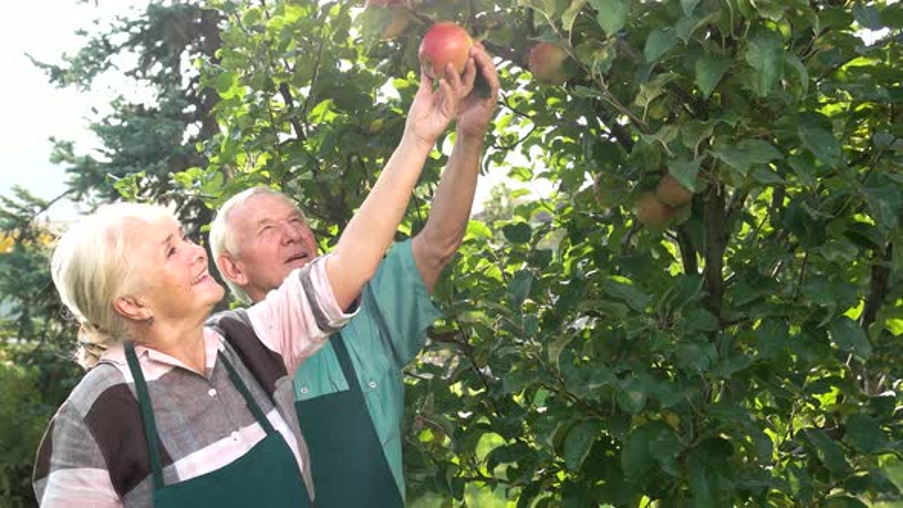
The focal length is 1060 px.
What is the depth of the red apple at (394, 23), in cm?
215.8
